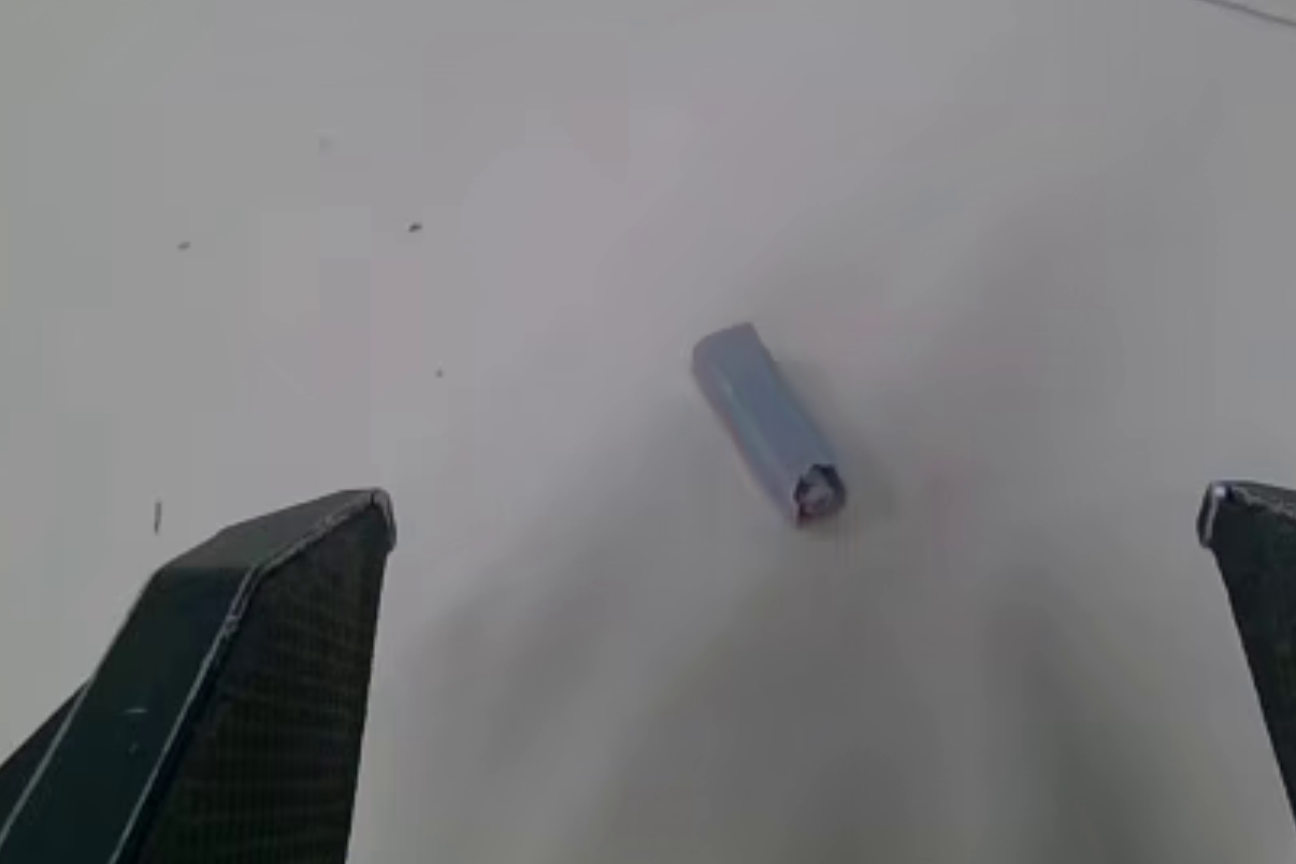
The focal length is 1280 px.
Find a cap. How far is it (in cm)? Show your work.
Position in the image: (765, 420)
Endpoints: (735, 449), (802, 404)
Size in the image = sqrt((802 - 735)**2 + (449 - 404)**2) = 81 px
Real size ~ 1.1 cm
Distance = focal length * real size / size in the image = 1280 * 1.1 / 81 = 17.4 cm
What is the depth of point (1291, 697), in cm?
9.0
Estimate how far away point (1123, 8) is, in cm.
22.4
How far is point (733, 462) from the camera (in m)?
0.172
